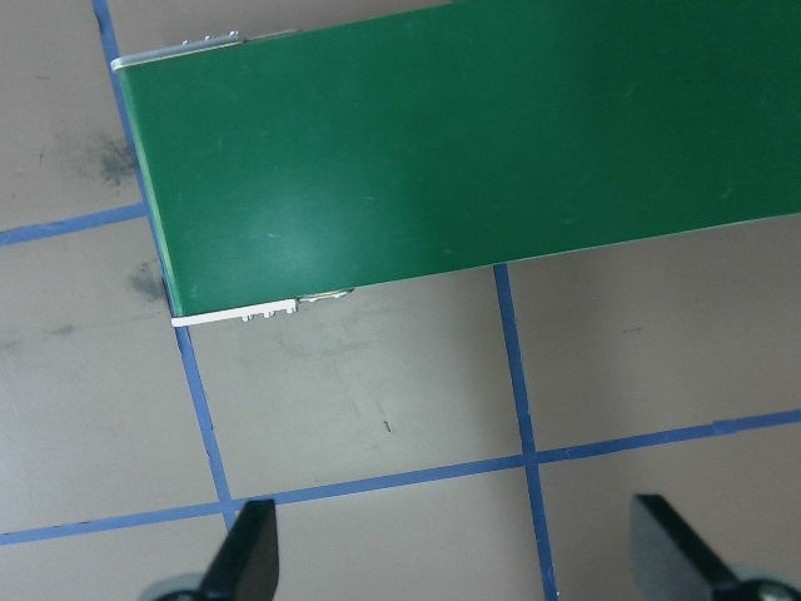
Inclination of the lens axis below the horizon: 80 deg
